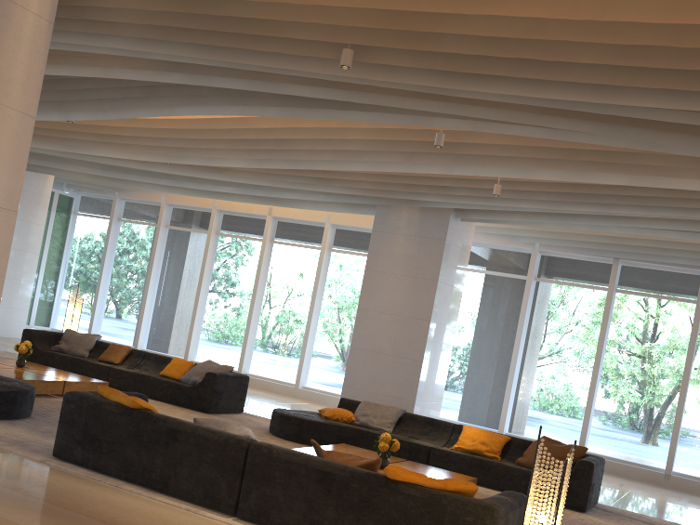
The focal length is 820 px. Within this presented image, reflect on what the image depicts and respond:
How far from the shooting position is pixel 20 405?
8.10 m

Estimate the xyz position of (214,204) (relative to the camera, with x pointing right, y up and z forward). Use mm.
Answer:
(-2871, 1211, 17522)

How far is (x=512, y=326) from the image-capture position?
48.0 ft

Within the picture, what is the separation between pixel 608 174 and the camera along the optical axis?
8.67 m

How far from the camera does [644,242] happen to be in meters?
13.0

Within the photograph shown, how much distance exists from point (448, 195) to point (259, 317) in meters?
6.61

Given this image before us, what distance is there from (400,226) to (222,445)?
7389 millimetres

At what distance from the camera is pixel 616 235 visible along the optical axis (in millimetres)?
13126

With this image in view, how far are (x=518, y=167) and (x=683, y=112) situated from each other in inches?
117

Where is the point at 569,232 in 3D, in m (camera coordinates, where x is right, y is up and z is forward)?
(3.64, 0.49, 13.82)

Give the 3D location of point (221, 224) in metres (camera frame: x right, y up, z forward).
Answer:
(-2.74, 0.81, 17.65)

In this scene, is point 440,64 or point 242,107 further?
point 242,107

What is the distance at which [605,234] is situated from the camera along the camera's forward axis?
1324 centimetres

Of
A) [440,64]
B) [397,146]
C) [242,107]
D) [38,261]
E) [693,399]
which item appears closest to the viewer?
[440,64]

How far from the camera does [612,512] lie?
936 centimetres

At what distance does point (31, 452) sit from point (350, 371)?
671cm

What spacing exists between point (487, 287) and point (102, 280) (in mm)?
8881

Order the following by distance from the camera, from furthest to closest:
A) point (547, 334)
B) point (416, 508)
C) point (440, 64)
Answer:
point (547, 334) → point (440, 64) → point (416, 508)

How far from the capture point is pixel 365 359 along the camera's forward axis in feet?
42.1

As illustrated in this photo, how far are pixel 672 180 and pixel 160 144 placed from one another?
7.25m

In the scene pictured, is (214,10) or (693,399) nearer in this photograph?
(214,10)

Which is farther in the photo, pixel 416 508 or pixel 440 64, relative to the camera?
pixel 440 64

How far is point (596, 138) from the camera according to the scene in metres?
7.27
